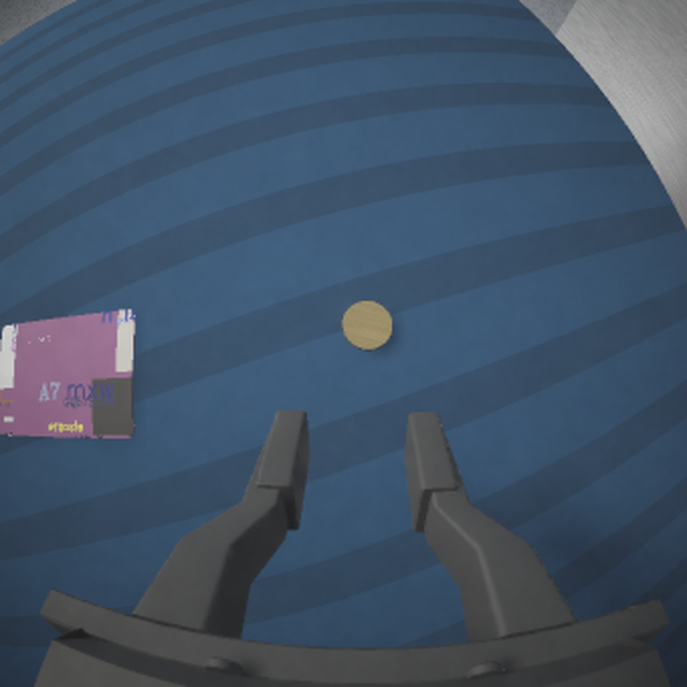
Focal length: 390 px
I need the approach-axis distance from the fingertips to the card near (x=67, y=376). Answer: 0.040 m
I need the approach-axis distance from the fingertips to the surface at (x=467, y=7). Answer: 0.225 m
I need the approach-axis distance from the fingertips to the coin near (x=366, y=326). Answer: 0.061 m
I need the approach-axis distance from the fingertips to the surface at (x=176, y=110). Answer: 0.129 m
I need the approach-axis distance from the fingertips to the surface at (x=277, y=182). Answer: 0.101 m
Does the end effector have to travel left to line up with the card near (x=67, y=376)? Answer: yes
